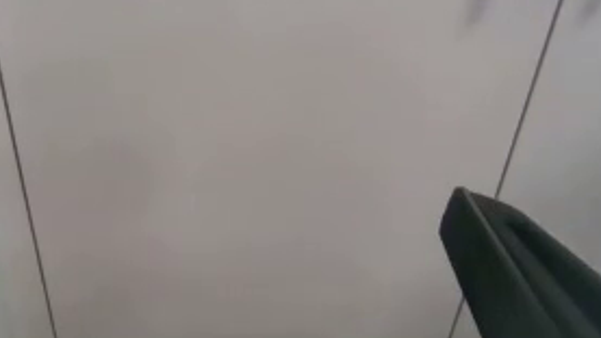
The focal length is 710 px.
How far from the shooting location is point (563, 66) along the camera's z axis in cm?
57.0

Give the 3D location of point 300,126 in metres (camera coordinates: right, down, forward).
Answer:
(-0.003, -0.032, 0.555)

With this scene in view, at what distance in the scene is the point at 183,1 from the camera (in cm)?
47.8

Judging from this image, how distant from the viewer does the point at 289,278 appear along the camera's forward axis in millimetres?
652

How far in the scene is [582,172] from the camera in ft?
2.102

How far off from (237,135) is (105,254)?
6.41 inches

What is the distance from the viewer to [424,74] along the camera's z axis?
0.548 metres

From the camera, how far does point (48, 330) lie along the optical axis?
25.28 inches

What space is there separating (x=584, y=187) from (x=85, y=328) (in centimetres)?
45.6

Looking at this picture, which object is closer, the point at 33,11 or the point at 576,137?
the point at 33,11

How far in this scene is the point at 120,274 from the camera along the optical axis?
61.4cm

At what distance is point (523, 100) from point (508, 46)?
0.051m

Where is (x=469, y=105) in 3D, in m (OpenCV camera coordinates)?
(0.120, -0.046, 0.570)

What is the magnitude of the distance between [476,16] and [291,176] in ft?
0.566

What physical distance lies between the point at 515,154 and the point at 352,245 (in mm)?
147

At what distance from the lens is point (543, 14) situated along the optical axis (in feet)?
1.759

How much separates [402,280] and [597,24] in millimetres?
258

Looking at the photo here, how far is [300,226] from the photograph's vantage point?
616 millimetres

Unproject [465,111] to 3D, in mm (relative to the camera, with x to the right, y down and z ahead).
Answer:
(118, -41, 574)

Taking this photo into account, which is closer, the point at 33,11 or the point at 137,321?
the point at 33,11

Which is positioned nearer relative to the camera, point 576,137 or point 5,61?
point 5,61
